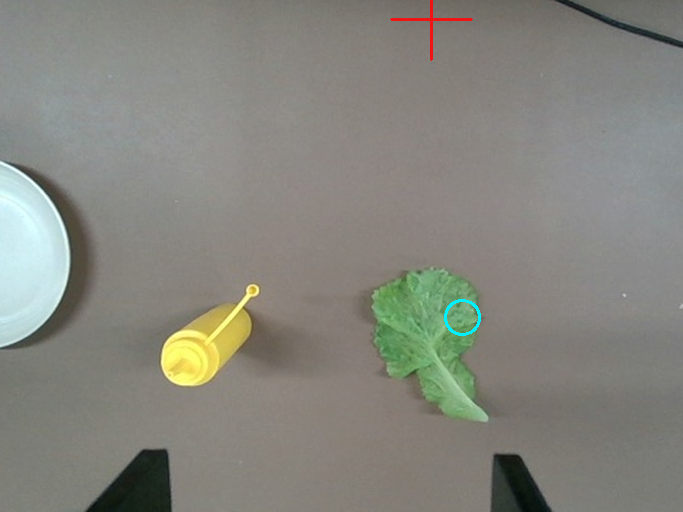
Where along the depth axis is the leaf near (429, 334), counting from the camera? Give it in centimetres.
56.4 cm.
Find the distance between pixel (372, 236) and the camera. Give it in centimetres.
58.0 cm.
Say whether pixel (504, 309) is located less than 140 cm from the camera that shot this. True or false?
True.
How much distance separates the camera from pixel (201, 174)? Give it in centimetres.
58.1 cm.
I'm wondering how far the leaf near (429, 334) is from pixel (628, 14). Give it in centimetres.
38.6 cm.
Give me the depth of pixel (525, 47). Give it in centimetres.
55.4 cm.
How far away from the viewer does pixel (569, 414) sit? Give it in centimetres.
59.0 cm.
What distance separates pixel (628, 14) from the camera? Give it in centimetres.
54.7 cm.
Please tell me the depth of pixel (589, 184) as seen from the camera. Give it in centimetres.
56.5 cm.
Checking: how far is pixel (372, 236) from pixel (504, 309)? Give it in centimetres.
16.2 cm.
